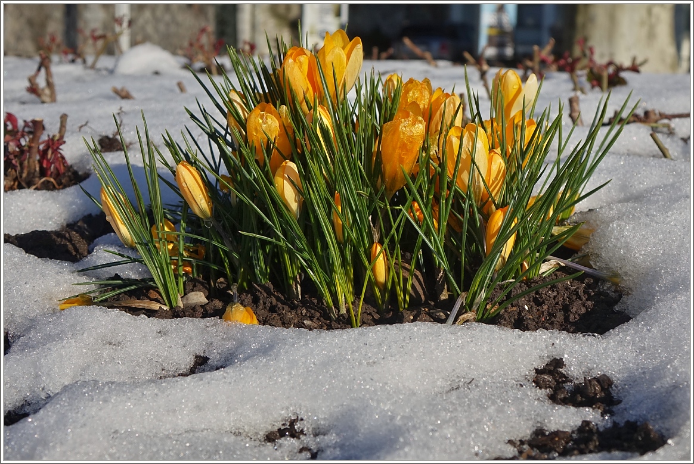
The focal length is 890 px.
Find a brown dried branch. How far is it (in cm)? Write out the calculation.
Pixel: (648, 117)
Opposite edges: (602, 123), (690, 114)
Size in the image = sqrt((690 - 602)^2 + (123 - 114)^2) = 88 px
Real size ≈ 7.3 cm
Distance = focal length * real size / size in the image = 890 * 7.3 / 88 = 73.8 cm
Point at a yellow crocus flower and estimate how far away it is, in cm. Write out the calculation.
Pixel: (117, 218)
Opposite edges: (102, 186), (131, 248)
Size in the image = sqrt((131 - 102)^2 + (248 - 186)^2) = 68 px
Real size ≈ 3.3 cm
Distance = focal length * real size / size in the image = 890 * 3.3 / 68 = 43.2 cm
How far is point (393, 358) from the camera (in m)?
0.40
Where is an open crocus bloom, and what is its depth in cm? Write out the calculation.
Pixel: (400, 148)
Opposite edges: (389, 198), (414, 105)
Size in the image = sqrt((414 - 389)^2 + (198 - 105)^2) = 96 px
Real size ≈ 4.3 cm
Distance = focal length * real size / size in the image = 890 * 4.3 / 96 = 39.9 cm
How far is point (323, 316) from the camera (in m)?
0.45
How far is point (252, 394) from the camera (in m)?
0.39
